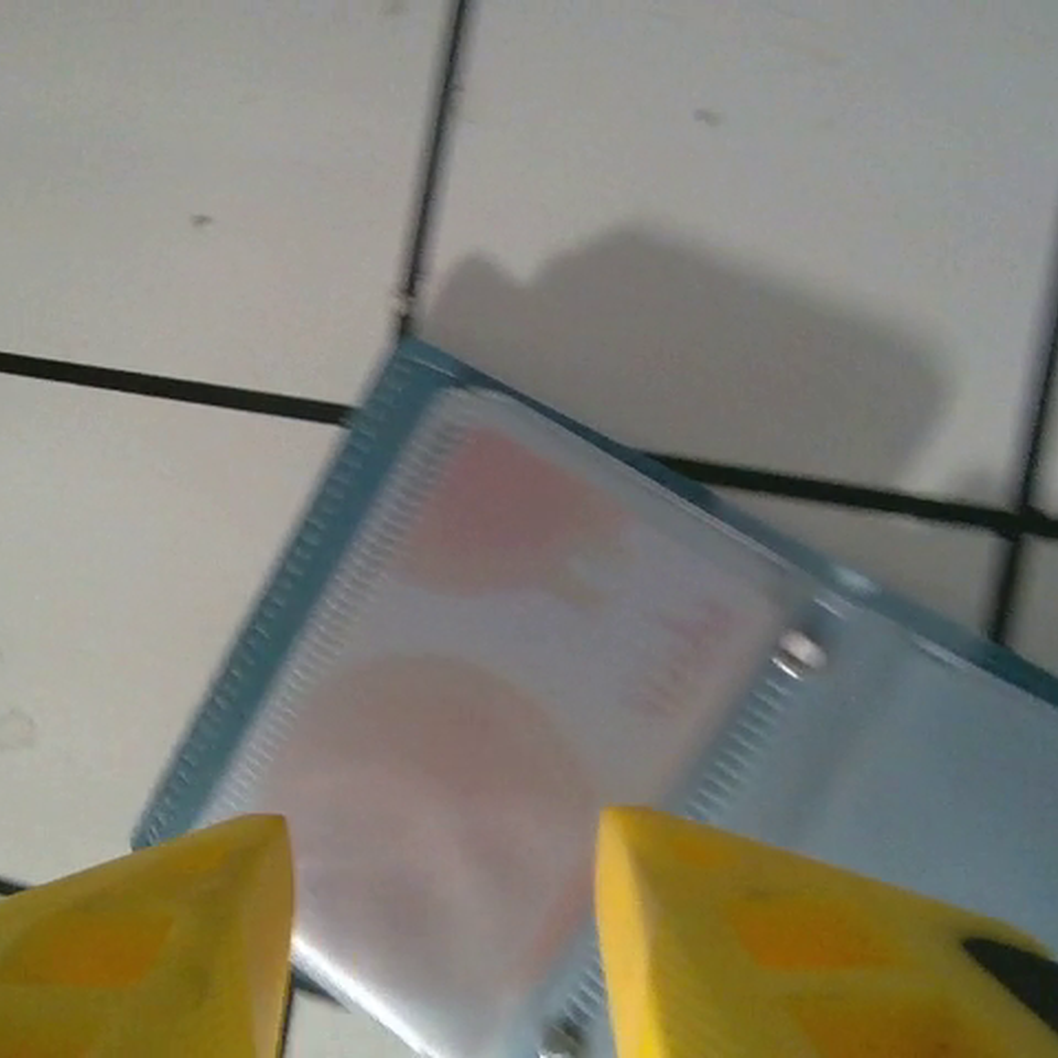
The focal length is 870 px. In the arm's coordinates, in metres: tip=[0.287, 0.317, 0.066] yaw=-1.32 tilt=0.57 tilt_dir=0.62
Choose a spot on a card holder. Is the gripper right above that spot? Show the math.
Card holder: at (953, 750)
Spot straight below the gripper: (507, 771)
Gap right in the picture ≈ 0.067 m
Gap up in the picture ≈ 0.003 m
Picture right, in the arm's axes = (cos(yaw), sin(yaw)) = (cos(-1.32), sin(-1.32)) = (0.248, -0.969)
Picture up, in the arm's axes = (-sin(yaw), cos(yaw)) = (0.969, 0.248)
Move = gap right × picture right + gap up × picture up = 0.067 × (0.248, -0.969) + 0.003 × (0.969, 0.248) = (0.020, -0.064) m
Target = tip + move = (0.287, 0.317) + (0.020, -0.064) = (0.307, 0.253) m
Distance to move = √(0.020² + (-0.064)²) = 0.067 m
Lined up (within 0.02 m)? 0.067 ≥ 0.02, so no
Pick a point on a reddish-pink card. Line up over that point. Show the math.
Reddish-pink card: at (492, 662)
Spot straight below the gripper: (507, 771)
Gap right in the picture ≈ -0.002 m
Gap up in the picture ≈ 0.017 m
Picture right, in the arm's axes = (cos(yaw), sin(yaw)) = (cos(-1.32), sin(-1.32)) = (0.248, -0.969)
Picture up, in the arm's axes = (-sin(yaw), cos(yaw)) = (0.969, 0.248)
Move = gap right × picture right + gap up × picture up = -0.002 × (0.248, -0.969) + 0.017 × (0.969, 0.248) = (0.016, 0.006) m
Target = tip + move = (0.287, 0.317) + (0.016, 0.006) = (0.303, 0.323) m
Distance to move = √(0.016² + 0.006²) = 0.017 m
Already lined up (within 0.02 m)? 0.017 < 0.02, so yes
